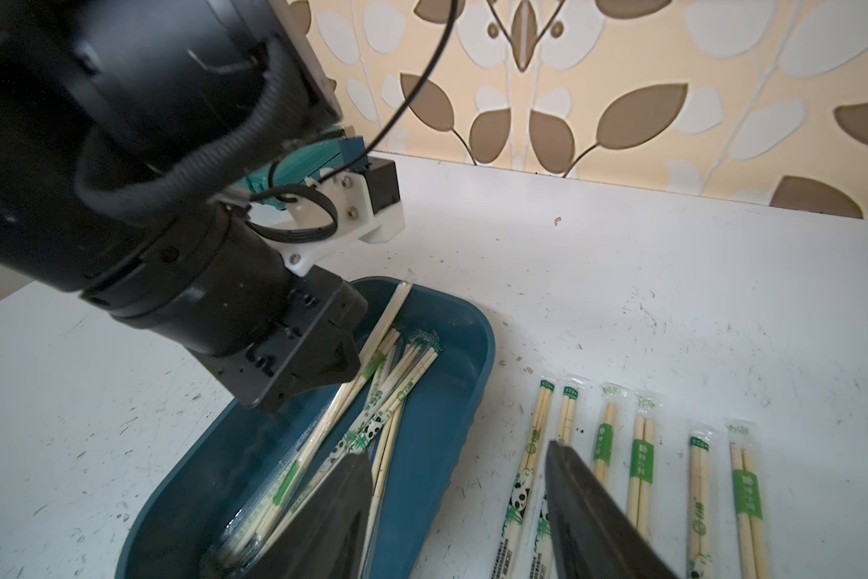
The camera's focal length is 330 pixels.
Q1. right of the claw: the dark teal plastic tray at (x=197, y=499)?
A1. Nope.

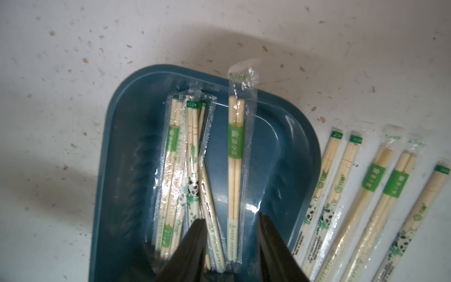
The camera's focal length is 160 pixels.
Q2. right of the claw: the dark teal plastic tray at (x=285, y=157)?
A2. Yep.

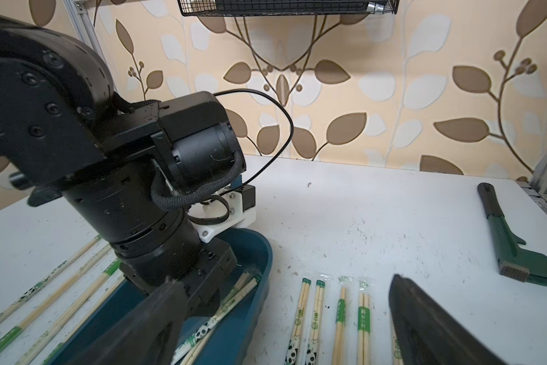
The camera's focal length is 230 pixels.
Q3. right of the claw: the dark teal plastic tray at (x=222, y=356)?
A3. Nope.

